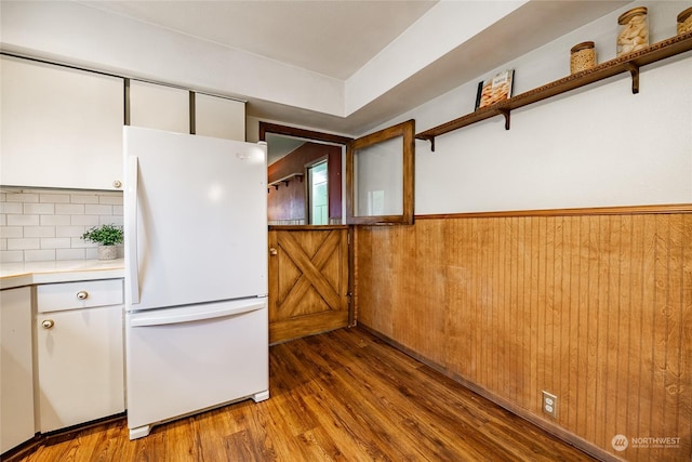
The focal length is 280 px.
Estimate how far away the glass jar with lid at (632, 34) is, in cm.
125.1
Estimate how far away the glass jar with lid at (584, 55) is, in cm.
141.6
